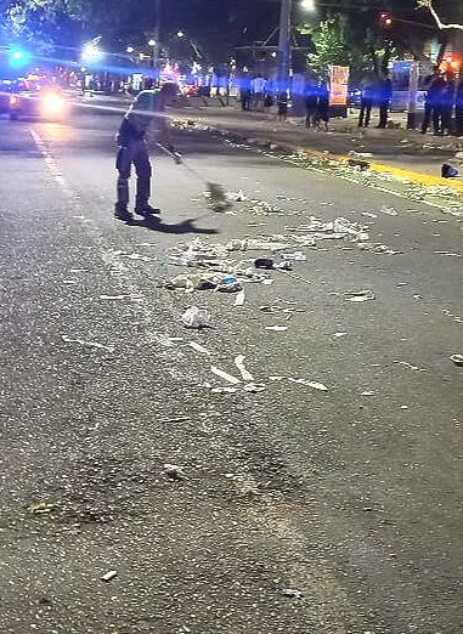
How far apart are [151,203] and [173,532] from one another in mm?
10372

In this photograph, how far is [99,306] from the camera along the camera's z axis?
7419mm

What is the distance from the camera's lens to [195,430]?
15.9ft

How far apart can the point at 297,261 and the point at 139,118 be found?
12.5 feet

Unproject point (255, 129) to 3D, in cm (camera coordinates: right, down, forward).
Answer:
(92, -713, 3671)

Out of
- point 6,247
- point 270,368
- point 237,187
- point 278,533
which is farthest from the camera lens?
point 237,187

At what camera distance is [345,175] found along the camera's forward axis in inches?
785

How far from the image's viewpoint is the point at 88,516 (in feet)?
12.7

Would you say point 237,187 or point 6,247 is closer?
point 6,247

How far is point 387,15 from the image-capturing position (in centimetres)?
4402

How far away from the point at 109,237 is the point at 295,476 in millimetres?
6753

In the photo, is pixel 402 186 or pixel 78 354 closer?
pixel 78 354

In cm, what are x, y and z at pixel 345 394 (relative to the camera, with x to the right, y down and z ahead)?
(64, 44, 550)

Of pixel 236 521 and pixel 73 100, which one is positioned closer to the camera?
pixel 236 521

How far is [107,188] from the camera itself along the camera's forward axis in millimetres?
15292

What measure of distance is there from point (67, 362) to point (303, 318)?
207 cm

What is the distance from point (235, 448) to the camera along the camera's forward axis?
182 inches

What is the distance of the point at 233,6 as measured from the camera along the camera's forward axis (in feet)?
260

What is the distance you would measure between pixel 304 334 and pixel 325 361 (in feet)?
2.23

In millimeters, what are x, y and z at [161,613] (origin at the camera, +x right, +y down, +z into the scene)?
(-232, 975, 3185)

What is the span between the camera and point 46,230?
1108 cm

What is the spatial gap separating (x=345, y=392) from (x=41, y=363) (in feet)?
6.04

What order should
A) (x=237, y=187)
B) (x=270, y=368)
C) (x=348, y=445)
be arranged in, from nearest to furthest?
(x=348, y=445), (x=270, y=368), (x=237, y=187)
